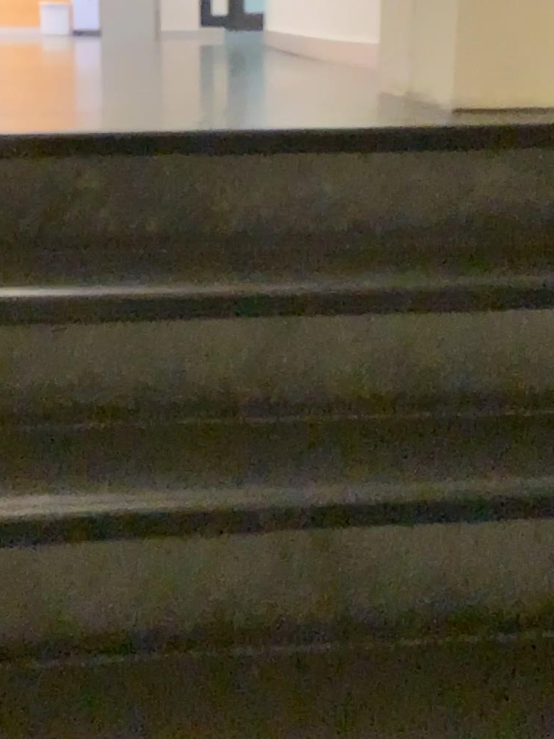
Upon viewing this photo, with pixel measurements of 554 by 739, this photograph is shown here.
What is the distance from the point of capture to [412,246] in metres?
1.70

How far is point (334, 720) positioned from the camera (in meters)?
1.18

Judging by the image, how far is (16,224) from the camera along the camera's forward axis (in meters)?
1.63

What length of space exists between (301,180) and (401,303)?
31 centimetres

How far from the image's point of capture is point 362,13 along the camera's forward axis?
391 centimetres

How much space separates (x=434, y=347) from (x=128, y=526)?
1.57 feet

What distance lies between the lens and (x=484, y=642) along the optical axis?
1.30 meters

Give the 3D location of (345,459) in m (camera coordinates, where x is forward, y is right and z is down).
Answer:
(1.43, 0.08, 0.11)

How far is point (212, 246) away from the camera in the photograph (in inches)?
64.8

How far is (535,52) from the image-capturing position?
193 centimetres

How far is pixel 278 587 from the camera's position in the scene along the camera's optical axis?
126 centimetres

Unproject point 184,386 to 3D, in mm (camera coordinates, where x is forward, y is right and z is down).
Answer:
(1466, -114, 21)

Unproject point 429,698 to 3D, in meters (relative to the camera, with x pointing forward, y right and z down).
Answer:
(1.22, 0.15, 0.33)

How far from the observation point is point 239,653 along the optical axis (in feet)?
4.11
